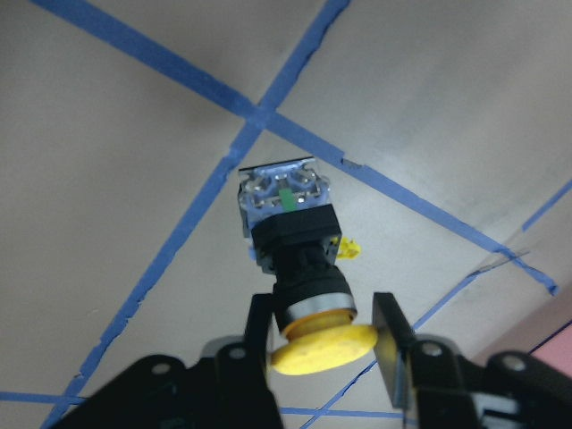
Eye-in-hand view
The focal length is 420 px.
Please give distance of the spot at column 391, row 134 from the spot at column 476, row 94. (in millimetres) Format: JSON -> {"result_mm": 53}
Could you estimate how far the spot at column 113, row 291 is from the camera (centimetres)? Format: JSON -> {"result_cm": 24.1}
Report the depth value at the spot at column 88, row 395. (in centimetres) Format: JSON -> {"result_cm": 29.7}
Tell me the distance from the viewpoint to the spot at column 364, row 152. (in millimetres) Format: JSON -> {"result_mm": 234}
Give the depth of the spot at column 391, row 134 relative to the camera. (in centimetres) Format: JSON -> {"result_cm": 23.2}
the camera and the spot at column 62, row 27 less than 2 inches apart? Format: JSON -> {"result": false}
